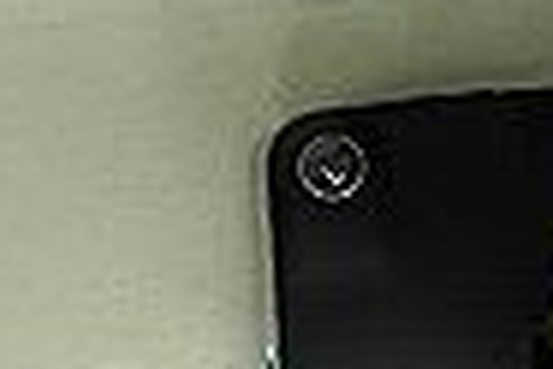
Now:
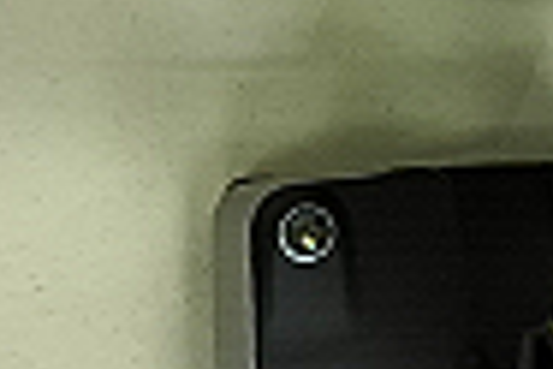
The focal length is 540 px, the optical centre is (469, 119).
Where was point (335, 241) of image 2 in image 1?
[365, 175]
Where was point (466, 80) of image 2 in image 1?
[549, 0]
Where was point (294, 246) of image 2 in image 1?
[316, 183]
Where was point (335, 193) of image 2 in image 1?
[367, 120]
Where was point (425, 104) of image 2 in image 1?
[501, 31]
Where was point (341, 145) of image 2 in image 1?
[408, 82]
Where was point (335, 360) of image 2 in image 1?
[372, 314]
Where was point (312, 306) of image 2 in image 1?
[342, 251]
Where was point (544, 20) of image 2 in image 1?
out of view
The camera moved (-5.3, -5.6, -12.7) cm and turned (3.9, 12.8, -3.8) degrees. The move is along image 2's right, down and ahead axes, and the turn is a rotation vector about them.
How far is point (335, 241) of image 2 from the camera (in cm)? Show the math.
In image 1: (365, 175)
Lens distortion: small
Without the rotation = (365, 175) rotated by (-3.9, -12.8, 3.8) degrees = (225, 206)
Parallax in x = 225 − 335 = -110 px
Pixels from centre = 225 − 469 = -244 px
Depth = (focal length × move right − pixels from centre × move ahead) / parallax = (540 × (-5.3) − (-244) × (-12.7)) / (-110) = (-2862 − 3098.8) / (-110) = -5960.8 / (-110) = 54.2 cm
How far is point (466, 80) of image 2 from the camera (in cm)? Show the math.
In image 1: (549, 0)
Lens distortion: small
Without the rotation = (549, 0) rotated by (-3.9, -12.8, 3.8) degrees = (434, 41)
Parallax in y = 41 − 80 = -39 px
Pixels from centre = 41 − 119 = -78 px
Depth = (focal length × move down − pixels from centre × move ahead) / parallax = (540 × (-5.6) − (-78) × (-12.7)) / (-39) = (-3024 − 990.6) / (-39) = -4014.6 / (-39) = 102.9 cm
